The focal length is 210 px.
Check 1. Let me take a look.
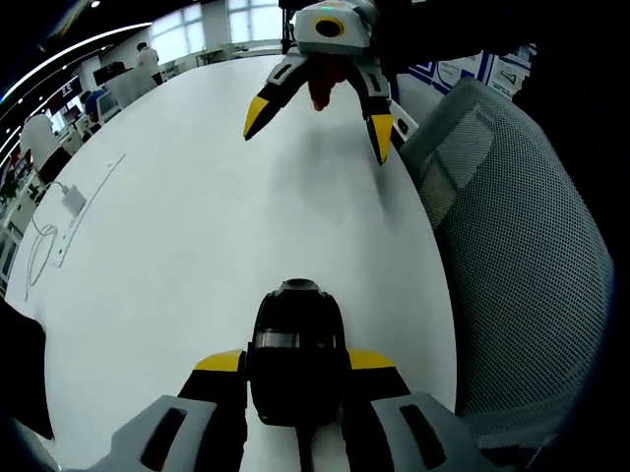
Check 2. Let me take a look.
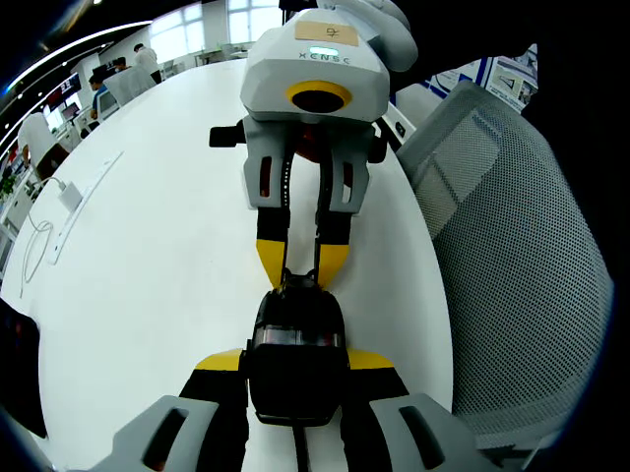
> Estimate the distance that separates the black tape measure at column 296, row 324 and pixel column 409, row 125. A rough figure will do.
I'd say 65 centimeters.
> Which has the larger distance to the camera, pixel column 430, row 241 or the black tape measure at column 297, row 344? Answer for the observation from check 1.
Pixel column 430, row 241 is the farther one.
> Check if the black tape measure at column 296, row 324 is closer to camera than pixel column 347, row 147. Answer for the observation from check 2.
Yes
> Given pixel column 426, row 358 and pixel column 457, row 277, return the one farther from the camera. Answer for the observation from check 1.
That would be pixel column 457, row 277.
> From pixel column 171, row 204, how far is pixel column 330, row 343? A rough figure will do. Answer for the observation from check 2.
They're about 25 centimeters apart.
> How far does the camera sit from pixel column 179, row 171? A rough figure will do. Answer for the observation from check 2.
Roughly 26 centimeters from the viewpoint.
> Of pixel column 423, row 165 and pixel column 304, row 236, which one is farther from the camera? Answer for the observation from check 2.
Pixel column 423, row 165 is further.
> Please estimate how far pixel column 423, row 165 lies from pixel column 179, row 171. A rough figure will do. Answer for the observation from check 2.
Somewhere around 39 centimeters.
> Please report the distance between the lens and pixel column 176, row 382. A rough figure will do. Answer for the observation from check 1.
Depth: 13 centimeters.
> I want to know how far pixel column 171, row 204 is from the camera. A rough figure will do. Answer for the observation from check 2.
It's roughly 23 centimeters from the lens.
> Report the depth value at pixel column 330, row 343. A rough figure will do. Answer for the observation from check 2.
I'd say 8 centimeters.
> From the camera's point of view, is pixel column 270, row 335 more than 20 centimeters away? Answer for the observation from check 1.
No
